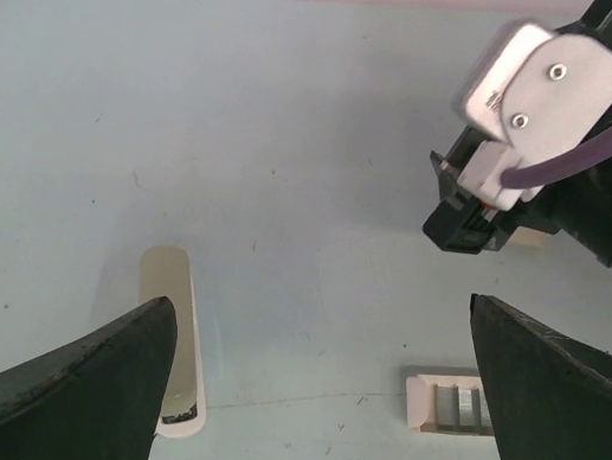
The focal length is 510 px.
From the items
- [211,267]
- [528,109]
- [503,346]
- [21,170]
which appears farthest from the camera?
[21,170]

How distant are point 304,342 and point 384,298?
0.202 ft

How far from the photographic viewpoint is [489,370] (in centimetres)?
13.0

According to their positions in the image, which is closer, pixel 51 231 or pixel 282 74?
pixel 51 231

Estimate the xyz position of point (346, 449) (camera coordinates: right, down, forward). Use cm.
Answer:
(2.3, 12.5, 28.5)

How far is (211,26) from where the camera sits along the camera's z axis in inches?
19.22

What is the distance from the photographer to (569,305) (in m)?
0.339

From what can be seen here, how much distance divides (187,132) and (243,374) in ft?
0.671

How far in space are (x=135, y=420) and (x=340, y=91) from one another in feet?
1.226

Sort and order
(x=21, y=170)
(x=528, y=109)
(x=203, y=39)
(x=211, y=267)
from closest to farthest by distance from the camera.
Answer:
(x=528, y=109) < (x=211, y=267) < (x=21, y=170) < (x=203, y=39)

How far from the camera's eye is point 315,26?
0.494m

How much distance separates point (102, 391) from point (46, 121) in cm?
37.5

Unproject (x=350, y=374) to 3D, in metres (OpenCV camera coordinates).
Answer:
(0.028, 0.089, 0.309)

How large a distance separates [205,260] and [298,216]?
0.074 m

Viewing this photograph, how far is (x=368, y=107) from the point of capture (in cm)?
43.7

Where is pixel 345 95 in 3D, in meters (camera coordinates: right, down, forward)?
(0.034, -0.116, 0.445)

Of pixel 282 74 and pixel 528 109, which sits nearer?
pixel 528 109

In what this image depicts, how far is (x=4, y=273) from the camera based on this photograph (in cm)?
34.2

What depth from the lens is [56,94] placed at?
0.434 meters

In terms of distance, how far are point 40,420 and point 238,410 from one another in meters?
0.228

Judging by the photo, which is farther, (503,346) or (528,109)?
(528,109)

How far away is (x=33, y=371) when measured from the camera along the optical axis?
93 mm

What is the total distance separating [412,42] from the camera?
48.7 cm
